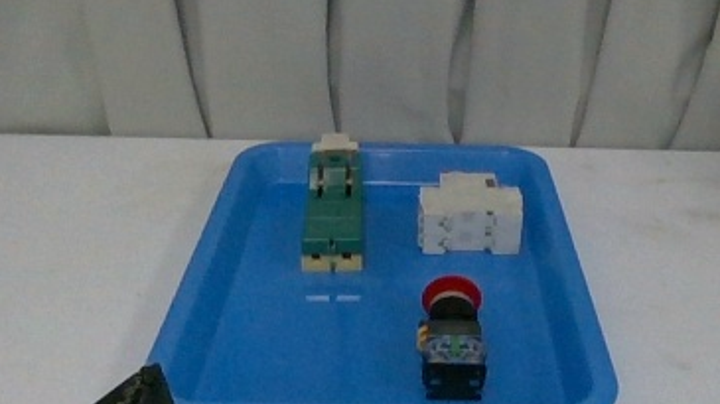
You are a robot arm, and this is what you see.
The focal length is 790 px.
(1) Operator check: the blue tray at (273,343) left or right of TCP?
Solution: left
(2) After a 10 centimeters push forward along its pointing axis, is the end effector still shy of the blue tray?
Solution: yes
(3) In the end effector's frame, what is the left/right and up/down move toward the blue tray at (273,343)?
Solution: left 9.3 centimeters, then down 25.8 centimeters
